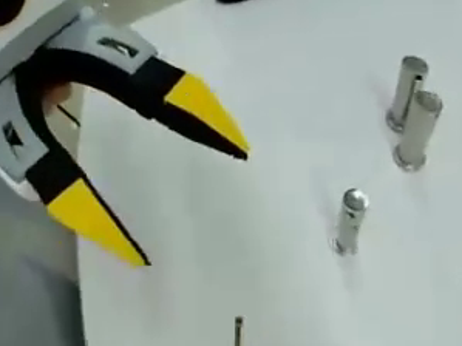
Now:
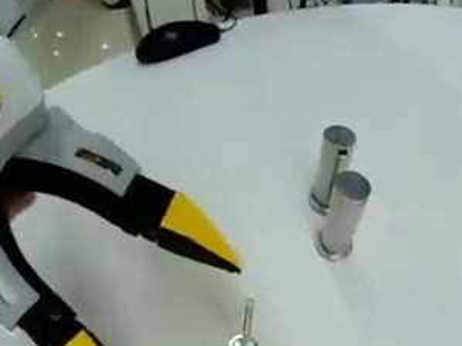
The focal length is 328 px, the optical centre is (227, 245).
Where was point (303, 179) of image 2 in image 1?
[380, 103]
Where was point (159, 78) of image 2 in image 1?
[236, 17]
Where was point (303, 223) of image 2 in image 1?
[381, 140]
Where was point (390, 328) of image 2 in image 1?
[455, 233]
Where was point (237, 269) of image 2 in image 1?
moved
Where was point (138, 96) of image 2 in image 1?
[221, 31]
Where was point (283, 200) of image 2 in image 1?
[363, 119]
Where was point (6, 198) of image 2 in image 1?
moved
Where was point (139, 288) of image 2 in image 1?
[238, 187]
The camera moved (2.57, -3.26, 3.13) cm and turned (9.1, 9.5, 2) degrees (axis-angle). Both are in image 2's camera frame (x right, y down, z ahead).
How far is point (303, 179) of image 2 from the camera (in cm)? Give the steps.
Match in image 1: (380, 103)
Lens distortion: too large to triangulate
Estimated depth: about 24.1 cm
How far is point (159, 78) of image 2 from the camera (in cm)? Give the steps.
Match in image 1: (236, 17)
Lens distortion: too large to triangulate
Estimated depth: about 33.6 cm
